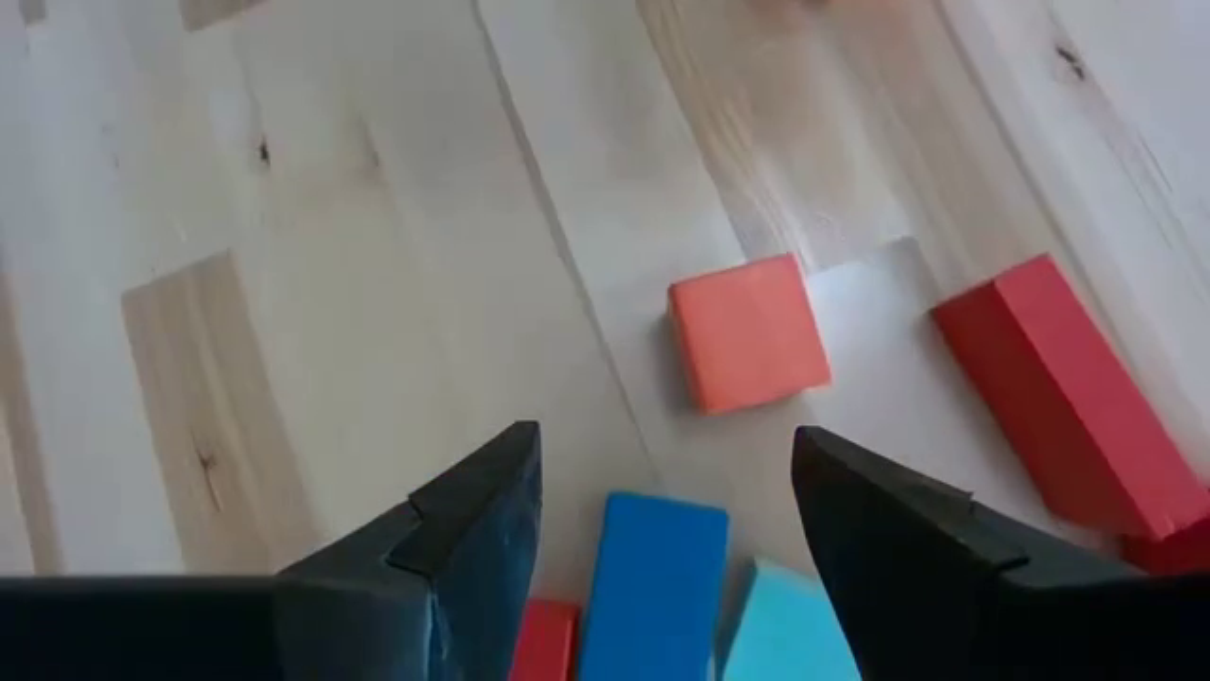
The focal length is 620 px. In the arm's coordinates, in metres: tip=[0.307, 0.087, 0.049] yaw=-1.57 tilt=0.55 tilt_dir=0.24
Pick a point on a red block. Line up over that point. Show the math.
Red block: at (1116, 481)
Going straight down, the gripper lands at: (684, 450)
Gap right in the picture ≈ 0.089 m
Gap up in the picture ≈ -0.006 m
Picture right, in the arm's axes = (cos(yaw), sin(yaw)) = (cos(-1.57), sin(-1.57)) = (0.001, -1.000)
Picture up, in the arm's axes = (-sin(yaw), cos(yaw)) = (1.000, 0.001)
Move = gap right * picture right + gap up * picture up = 0.089 * (0.001, -1.000) + (-0.006) * (1.000, 0.001) = (-0.006, -0.089) m
New position = tip + move = (0.307, 0.087) + (-0.006, -0.089) = (0.301, -0.002) m
Distance to move = sqrt((-0.006)^2 + (-0.089)^2) = 0.089 m
Lined up to begin with (within 0.02 m)? 0.089 >= 0.02, so no
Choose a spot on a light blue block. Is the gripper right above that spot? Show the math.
Light blue block: at (787, 644)
Going straight down, the gripper lands at: (684, 450)
Gap right in the picture ≈ 0.023 m
Gap up in the picture ≈ -0.043 m
Picture right, in the arm's axes = (cos(yaw), sin(yaw)) = (cos(-1.57), sin(-1.57)) = (0.001, -1.000)
Picture up, in the arm's axes = (-sin(yaw), cos(yaw)) = (1.000, 0.001)
Move = gap right * picture right + gap up * picture up = 0.023 * (0.001, -1.000) + (-0.043) * (1.000, 0.001) = (-0.043, -0.023) m
New position = tip + move = (0.307, 0.087) + (-0.043, -0.023) = (0.264, 0.064) m
Distance to move = sqrt((-0.043)^2 + (-0.023)^2) = 0.049 m
Lined up (within 0.02 m)? 0.049 >= 0.02, so no
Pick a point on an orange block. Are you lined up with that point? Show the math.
Orange block: at (753, 356)
Going straight down, the gripper lands at: (684, 450)
Gap right in the picture ≈ 0.017 m
Gap up in the picture ≈ 0.020 m
Picture right, in the arm's axes = (cos(yaw), sin(yaw)) = (cos(-1.57), sin(-1.57)) = (0.001, -1.000)
Picture up, in the arm's axes = (-sin(yaw), cos(yaw)) = (1.000, 0.001)
Move = gap right * picture right + gap up * picture up = 0.017 * (0.001, -1.000) + 0.020 * (1.000, 0.001) = (0.020, -0.017) m
New position = tip + move = (0.307, 0.087) + (0.020, -0.017) = (0.327, 0.070) m
Distance to move = sqrt(0.020^2 + (-0.017)^2) = 0.026 m
Lined up (within 0.02 m)? 0.026 >= 0.02, so no
